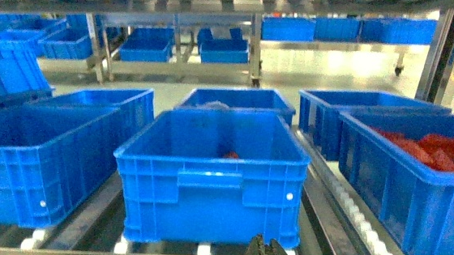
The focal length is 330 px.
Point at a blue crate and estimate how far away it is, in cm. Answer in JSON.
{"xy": [186, 193], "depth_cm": 54.0}
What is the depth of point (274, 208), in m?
0.547
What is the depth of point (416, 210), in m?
0.527
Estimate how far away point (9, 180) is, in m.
0.581
